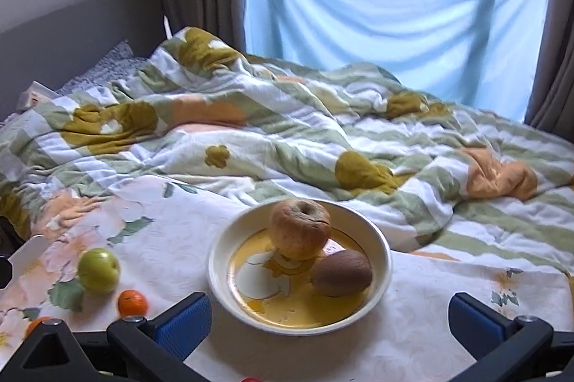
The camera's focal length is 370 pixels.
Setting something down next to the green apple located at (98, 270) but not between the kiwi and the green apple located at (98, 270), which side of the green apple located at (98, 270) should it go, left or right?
left

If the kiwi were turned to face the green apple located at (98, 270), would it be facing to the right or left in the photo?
left

